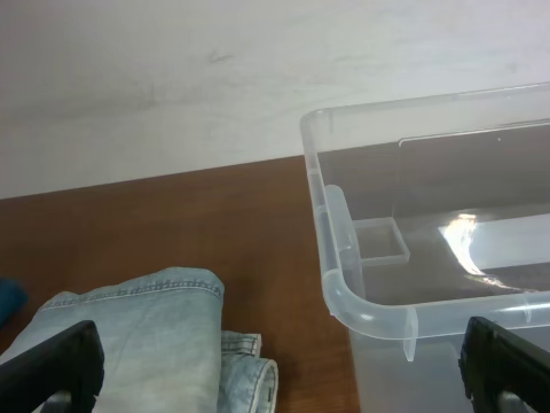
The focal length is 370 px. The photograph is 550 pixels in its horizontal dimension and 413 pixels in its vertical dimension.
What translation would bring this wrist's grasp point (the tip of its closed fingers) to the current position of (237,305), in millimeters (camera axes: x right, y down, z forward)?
(-36, 58, 252)

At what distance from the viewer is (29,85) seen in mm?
551

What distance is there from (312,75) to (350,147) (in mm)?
248

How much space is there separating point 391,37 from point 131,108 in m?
0.404

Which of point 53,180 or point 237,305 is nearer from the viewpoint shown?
point 237,305

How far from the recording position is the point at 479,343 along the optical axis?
0.086 meters

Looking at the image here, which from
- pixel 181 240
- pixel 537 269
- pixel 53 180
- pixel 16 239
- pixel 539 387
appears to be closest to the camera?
pixel 539 387

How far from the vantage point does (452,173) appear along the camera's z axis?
0.377m

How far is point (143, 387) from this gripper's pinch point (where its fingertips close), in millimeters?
196

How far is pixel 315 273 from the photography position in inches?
14.54

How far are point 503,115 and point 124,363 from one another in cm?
39.1

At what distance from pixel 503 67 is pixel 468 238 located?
354mm

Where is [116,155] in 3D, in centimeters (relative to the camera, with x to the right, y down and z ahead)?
(-25.6, -8.2, 60.6)

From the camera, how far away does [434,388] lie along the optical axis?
24.8cm

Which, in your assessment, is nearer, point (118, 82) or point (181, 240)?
point (181, 240)

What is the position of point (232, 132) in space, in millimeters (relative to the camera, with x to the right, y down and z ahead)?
(-68, -118, 598)

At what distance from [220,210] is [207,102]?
181mm

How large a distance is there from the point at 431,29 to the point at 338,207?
439 millimetres

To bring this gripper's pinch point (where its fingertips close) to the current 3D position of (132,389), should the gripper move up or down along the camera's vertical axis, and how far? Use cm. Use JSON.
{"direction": "down", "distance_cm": 8.8}

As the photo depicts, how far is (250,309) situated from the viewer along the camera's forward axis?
0.340m

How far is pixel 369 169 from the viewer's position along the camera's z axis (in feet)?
1.217

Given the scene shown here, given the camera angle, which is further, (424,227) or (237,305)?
(424,227)

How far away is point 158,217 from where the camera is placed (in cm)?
50.8

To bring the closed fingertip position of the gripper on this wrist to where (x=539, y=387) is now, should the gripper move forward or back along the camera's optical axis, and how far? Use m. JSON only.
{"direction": "back", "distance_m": 0.029}

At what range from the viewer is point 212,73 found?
0.555 metres

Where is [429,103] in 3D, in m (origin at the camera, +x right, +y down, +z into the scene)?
(0.143, -0.095, 0.340)

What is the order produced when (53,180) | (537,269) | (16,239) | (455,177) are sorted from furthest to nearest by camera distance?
(53,180), (16,239), (455,177), (537,269)
